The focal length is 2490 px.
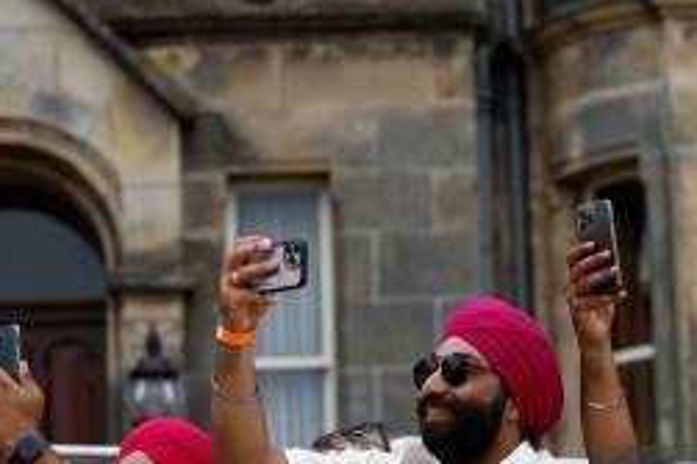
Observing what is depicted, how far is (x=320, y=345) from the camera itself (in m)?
15.2

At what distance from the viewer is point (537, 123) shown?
15566 millimetres

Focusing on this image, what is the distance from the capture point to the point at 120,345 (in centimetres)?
1473

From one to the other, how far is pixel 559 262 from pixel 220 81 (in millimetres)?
2334

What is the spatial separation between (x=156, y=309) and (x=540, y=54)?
2.93m

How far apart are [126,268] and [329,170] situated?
4.61 ft

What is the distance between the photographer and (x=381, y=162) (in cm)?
1510

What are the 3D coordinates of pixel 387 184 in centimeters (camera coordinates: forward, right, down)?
(1508, 24, -29)

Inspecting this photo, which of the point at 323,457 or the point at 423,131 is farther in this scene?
the point at 423,131

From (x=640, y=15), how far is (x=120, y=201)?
10.8ft

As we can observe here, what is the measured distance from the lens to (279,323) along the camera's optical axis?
15219 mm

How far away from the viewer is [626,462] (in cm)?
558

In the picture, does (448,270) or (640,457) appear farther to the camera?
(448,270)

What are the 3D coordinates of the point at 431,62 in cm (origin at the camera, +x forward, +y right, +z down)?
(1515, 51, -103)

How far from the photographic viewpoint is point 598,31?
15108 mm

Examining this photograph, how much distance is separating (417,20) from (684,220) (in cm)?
204

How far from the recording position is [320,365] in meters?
15.1

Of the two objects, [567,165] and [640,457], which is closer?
[640,457]

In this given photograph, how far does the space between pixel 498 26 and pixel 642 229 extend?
1.58 metres

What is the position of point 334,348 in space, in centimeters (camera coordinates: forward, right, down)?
(1505, -8, 71)

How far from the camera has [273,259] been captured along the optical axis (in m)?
5.55
